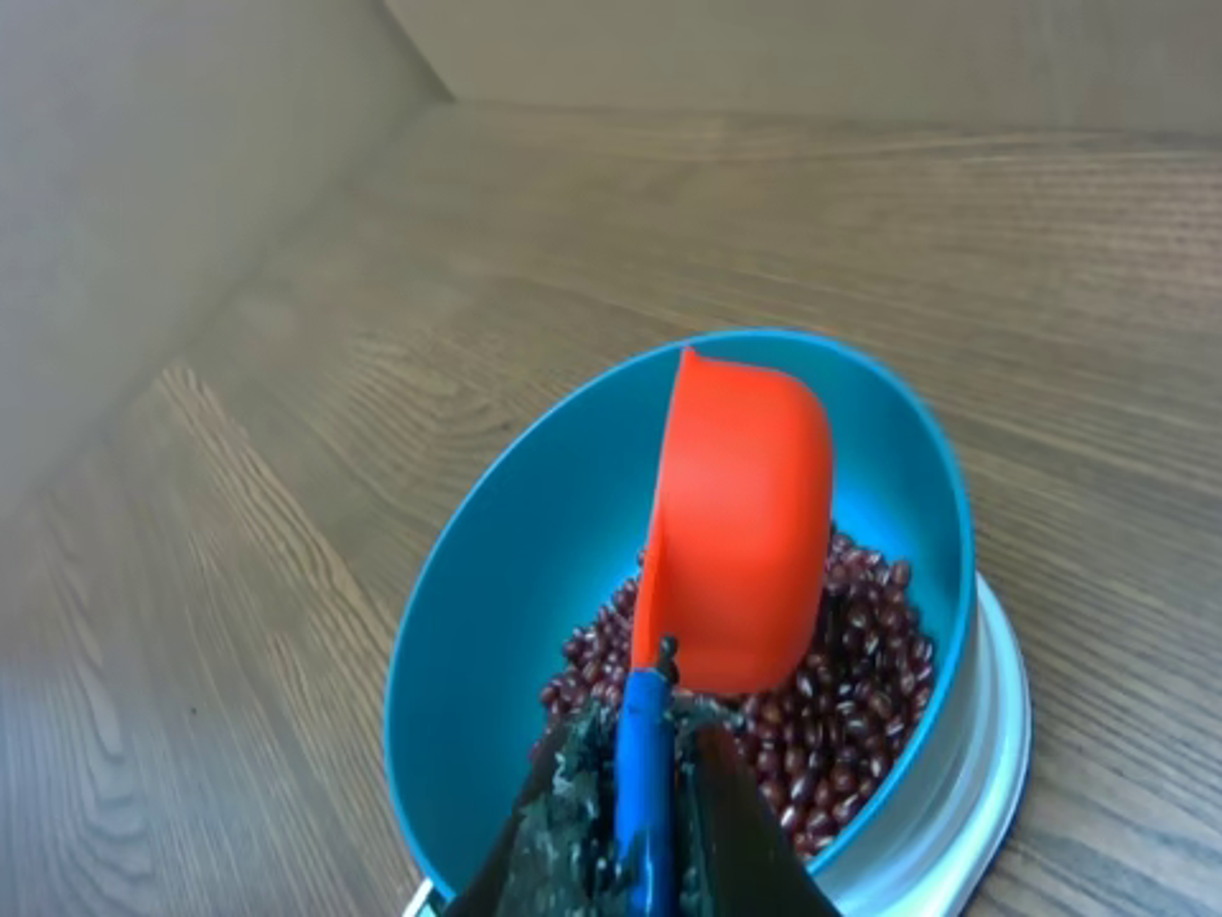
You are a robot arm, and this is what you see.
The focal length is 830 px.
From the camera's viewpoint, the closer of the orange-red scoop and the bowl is the orange-red scoop.
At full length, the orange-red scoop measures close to 6.0 cm.
